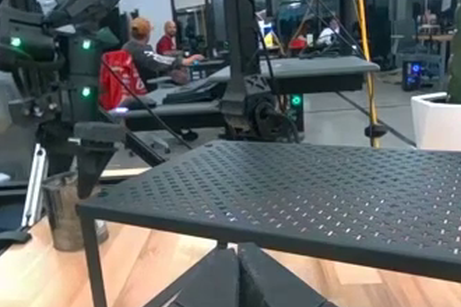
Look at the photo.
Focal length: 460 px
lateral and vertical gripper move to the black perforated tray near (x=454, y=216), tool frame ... Right: 5.6in / down: 2.2in
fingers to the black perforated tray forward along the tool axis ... 5.9in
